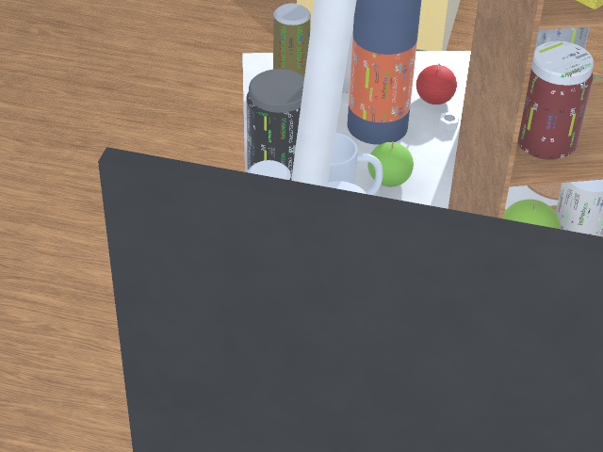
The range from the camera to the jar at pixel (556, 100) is 4.2 ft.
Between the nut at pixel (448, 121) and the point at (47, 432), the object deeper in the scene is the point at (47, 432).
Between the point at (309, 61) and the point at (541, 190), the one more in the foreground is the point at (309, 61).
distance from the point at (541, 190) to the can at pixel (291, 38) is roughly 1.4 ft
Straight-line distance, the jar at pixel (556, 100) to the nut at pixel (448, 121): 1.4 ft.
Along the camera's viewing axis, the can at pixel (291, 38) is 5.6 ft out.
